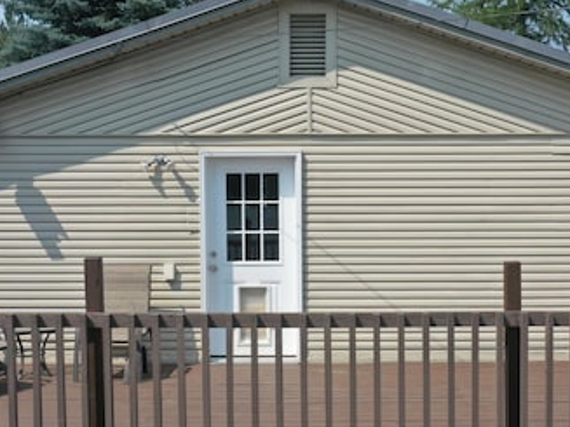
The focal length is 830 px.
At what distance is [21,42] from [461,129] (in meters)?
15.2

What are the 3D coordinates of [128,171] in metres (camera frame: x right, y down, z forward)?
(-1.35, -0.36, 7.30)

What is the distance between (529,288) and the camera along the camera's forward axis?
714cm

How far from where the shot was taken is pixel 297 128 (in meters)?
7.15

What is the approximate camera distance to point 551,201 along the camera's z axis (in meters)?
7.13

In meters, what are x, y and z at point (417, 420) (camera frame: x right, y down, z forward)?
(0.81, 1.26, 5.01)

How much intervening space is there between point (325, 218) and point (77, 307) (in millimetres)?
2293

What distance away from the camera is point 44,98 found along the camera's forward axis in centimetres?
726

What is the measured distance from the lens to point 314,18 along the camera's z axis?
710 centimetres

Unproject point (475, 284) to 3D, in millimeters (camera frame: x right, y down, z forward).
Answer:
(1653, 621, 7150)

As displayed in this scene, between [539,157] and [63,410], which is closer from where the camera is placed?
[63,410]

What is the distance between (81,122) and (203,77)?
3.66 ft

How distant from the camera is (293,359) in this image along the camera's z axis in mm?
7152

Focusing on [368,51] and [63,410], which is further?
[368,51]

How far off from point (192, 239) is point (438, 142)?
2.29 metres

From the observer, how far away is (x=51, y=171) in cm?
733

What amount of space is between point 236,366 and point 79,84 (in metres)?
2.74

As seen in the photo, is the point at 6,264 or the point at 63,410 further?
the point at 6,264

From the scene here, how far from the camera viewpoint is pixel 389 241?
720 cm

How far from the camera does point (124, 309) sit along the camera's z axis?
7130 mm

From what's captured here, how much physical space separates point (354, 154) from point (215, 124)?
1219 millimetres
